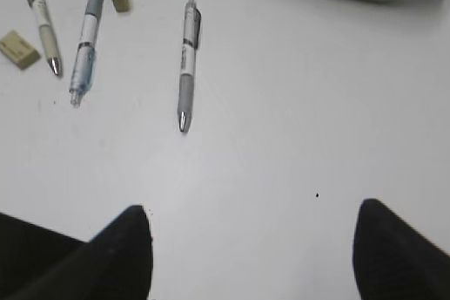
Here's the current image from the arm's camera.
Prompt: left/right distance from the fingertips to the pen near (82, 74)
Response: 146 mm left

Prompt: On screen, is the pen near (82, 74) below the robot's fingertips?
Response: no

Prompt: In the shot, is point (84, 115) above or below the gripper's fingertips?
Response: above

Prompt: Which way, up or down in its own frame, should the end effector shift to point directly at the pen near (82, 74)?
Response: down

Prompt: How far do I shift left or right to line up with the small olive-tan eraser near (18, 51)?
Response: 203 mm left

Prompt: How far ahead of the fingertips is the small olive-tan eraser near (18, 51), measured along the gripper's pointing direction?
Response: 285 mm

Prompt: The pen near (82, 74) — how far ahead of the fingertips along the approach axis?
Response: 271 mm

